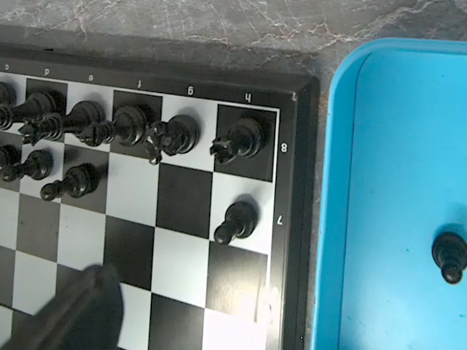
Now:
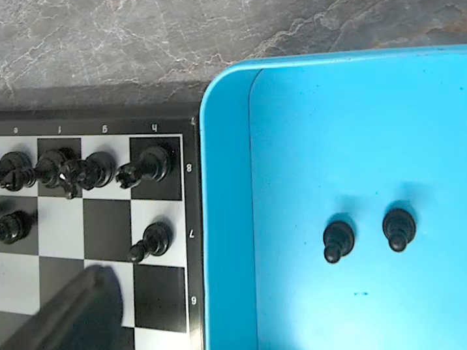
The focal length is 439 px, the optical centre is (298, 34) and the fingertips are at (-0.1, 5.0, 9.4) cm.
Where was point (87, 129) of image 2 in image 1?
[170, 88]
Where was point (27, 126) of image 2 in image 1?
[104, 75]
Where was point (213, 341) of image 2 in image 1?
[316, 341]
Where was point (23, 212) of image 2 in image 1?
[91, 166]
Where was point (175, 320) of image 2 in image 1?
[251, 309]
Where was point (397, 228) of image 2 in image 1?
out of view
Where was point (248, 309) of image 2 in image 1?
[333, 311]
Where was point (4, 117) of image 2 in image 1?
[78, 62]
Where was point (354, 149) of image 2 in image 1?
out of view
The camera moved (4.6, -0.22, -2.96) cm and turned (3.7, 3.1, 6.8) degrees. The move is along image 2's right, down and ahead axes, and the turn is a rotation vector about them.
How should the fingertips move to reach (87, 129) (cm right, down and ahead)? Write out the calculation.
Match in image 1: (170, 88)
Lens distortion: small
With the camera's turn undone = (170, 88) rotated by (-3.7, -3.1, -6.8) degrees = (151, 135)
Shift in x = 151 - 87 = 64 px
Pixels from centre = 151 - 298 = -147 px
Depth = (focal length × move right - pixels from centre × move ahead) / shift = (439 × 4.6 - (-147) × (-2.96)) / 64 = (2019.4 - 435.12) / 64 = 1584.28 / 64 = 24.8 cm
Right of the camera ≈ -11.9 cm
Down from the camera ≈ 5.0 cm
From the fingertips = (right, down, depth) - fingertips = (-11.9, 5.0, 24.8) - (-0.1, 5.0, 9.4) = (-11.8, 0.0, 15.4) cm
Would closing now pinch that exact spot? no
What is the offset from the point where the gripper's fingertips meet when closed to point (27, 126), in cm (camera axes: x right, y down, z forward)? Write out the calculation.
Match in image 1: (104, 75)
Lens distortion: small
With the camera's turn undone = (104, 75) rotated by (-3.7, -3.1, -6.8) degrees = (81, 130)
Shift in x = 81 - 27 = 54 px
Pixels from centre = 81 - 298 = -217 px
Depth = (focal length × move right - pixels from centre × move ahead) / shift = (439 × 4.6 - (-217) × (-2.96)) / 54 = (2019.4 - 642.32) / 54 = 1377.08 / 54 = 25.5 cm
Right of the camera ≈ -15.7 cm
Down from the camera ≈ 5.0 cm
From the fingertips = (right, down, depth) - fingertips = (-15.7, 5.0, 25.5) - (-0.1, 5.0, 9.4) = (-15.6, 0.0, 16.1) cm
Would closing now pinch that exact spot? no
